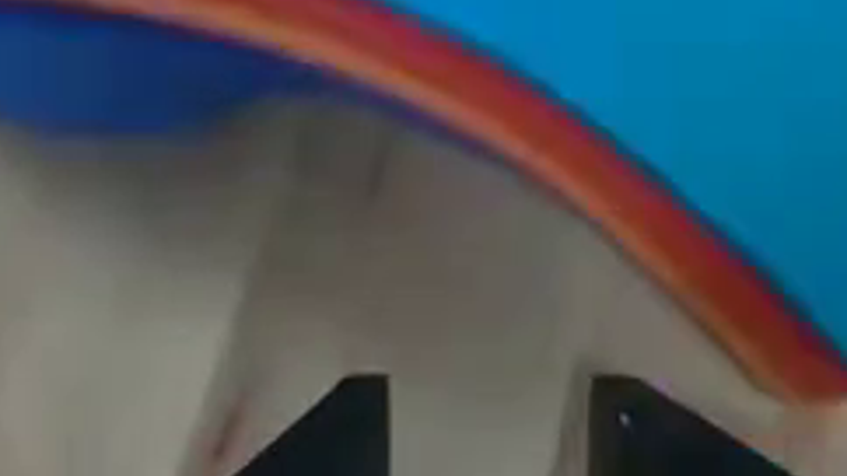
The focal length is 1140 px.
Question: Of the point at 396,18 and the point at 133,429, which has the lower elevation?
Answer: the point at 133,429

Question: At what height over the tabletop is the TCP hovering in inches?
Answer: 1.3 inches

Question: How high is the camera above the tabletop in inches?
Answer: 5.5 inches

